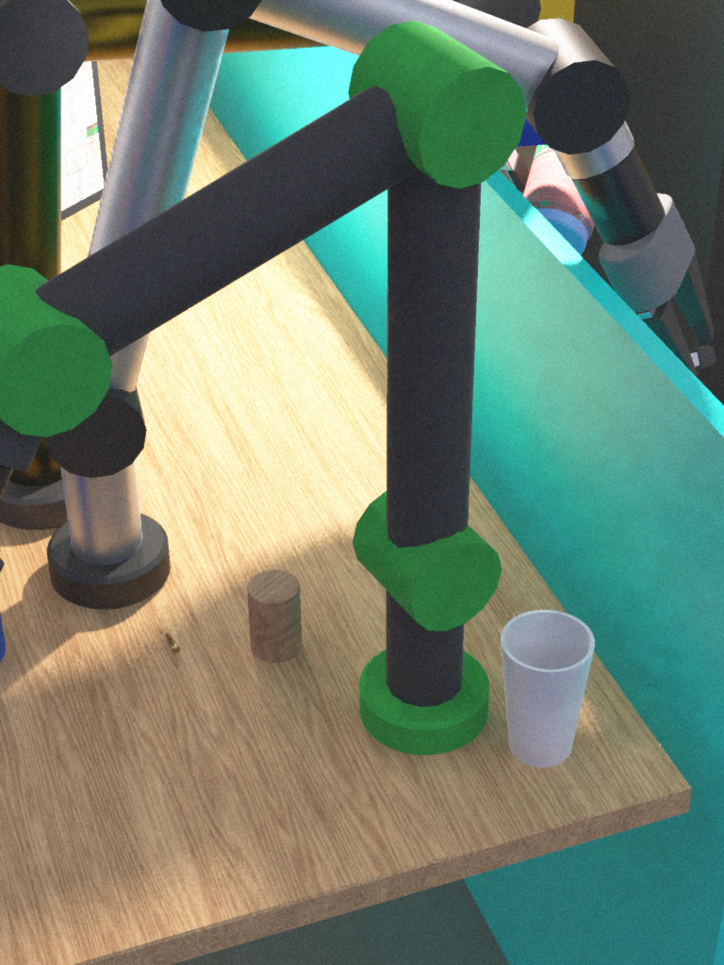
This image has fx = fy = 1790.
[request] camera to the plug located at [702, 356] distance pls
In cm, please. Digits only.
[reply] 159
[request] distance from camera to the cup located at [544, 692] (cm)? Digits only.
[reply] 133
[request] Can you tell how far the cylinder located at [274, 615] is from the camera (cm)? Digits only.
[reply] 146
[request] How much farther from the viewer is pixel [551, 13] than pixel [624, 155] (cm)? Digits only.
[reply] 243
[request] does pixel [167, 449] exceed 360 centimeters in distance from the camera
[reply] no
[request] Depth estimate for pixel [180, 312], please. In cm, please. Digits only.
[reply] 113
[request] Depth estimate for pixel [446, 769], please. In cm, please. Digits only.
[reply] 139
